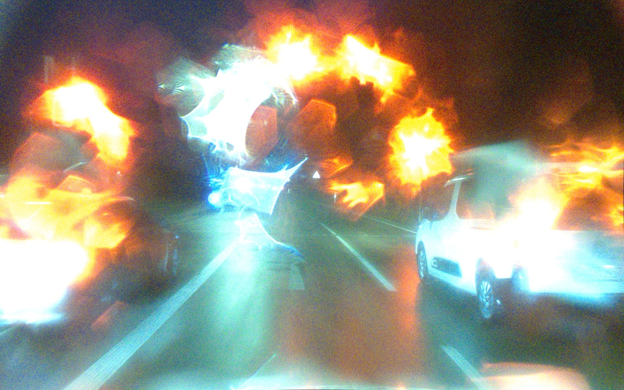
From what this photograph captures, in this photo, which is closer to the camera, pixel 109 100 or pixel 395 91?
pixel 109 100

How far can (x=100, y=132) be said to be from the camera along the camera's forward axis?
12.1 meters

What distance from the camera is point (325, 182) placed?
5985 cm

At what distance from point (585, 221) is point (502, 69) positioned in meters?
16.8

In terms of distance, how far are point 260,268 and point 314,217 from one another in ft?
164

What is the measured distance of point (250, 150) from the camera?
41.0 meters

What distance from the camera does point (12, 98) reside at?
29785 millimetres

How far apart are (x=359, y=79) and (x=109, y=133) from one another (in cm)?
1194

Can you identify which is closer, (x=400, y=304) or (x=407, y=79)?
(x=400, y=304)

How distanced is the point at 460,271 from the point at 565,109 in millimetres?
15175

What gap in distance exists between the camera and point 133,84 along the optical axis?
12.3 m

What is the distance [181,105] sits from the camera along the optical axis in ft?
109

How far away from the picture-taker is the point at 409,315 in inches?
259

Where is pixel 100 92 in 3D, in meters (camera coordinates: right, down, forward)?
(-4.97, -2.19, 12.06)

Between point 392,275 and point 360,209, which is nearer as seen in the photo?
point 392,275

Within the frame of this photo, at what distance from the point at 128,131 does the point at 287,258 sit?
15.6 ft

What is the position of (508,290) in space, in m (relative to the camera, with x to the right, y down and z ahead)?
(1.93, 0.95, 5.27)

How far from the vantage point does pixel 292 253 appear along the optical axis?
12.2m

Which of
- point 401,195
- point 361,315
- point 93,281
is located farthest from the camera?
point 401,195

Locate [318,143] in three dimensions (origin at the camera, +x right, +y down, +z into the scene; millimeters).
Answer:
(158, -5203, 59704)

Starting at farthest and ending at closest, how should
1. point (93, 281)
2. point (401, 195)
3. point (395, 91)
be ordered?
point (395, 91)
point (401, 195)
point (93, 281)

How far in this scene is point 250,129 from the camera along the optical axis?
40.8 m

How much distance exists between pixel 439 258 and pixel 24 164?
95.4 ft
